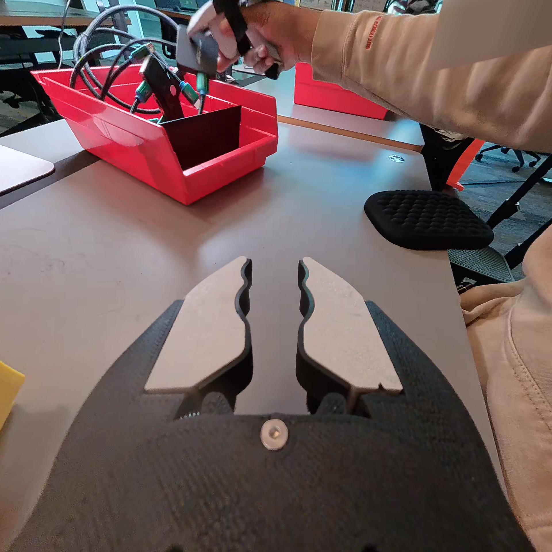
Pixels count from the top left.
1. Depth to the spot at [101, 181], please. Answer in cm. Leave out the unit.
35.1
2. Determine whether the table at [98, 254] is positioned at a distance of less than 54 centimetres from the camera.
Yes.
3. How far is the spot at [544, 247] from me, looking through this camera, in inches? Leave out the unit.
8.8
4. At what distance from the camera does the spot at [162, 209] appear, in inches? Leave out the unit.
12.7
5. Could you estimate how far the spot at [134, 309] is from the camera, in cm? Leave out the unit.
21.9
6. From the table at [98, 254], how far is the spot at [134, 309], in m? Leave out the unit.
0.094
